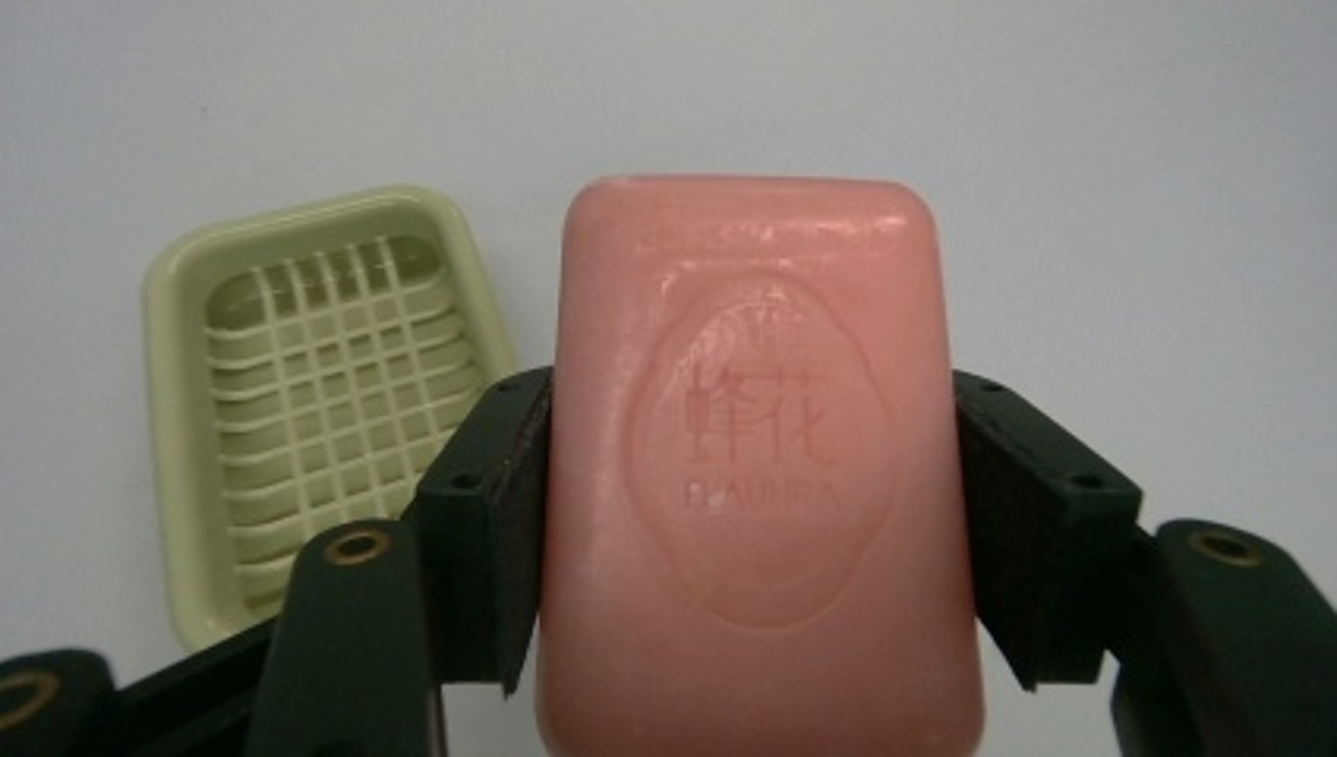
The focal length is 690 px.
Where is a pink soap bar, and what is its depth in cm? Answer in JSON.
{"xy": [758, 616], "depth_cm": 7.6}
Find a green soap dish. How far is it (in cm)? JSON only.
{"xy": [332, 345], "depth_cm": 19.1}
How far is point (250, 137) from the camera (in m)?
0.24
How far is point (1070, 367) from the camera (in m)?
0.23
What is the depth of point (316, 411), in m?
0.18
